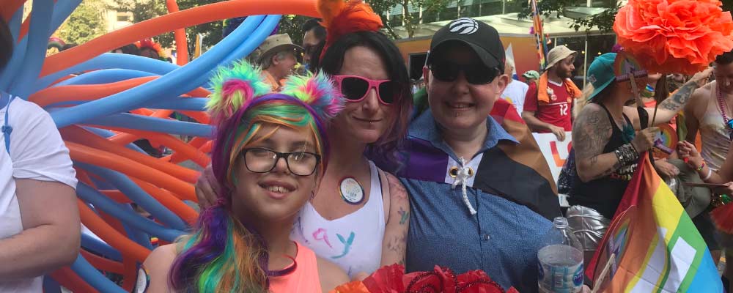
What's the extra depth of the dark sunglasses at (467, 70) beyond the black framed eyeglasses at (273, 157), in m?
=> Around 0.31 m
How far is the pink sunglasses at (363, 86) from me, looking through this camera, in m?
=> Around 1.53 m
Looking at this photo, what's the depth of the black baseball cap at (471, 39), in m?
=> Around 1.61 m
